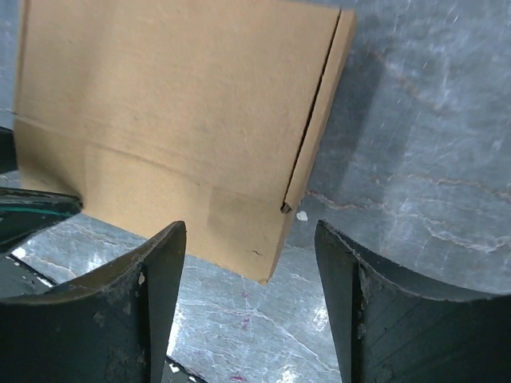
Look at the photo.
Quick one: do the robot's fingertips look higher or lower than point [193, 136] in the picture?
Lower
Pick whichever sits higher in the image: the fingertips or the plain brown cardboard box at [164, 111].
The plain brown cardboard box at [164, 111]
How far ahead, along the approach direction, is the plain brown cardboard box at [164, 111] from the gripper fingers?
53 millimeters
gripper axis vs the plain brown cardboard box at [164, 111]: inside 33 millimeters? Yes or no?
No
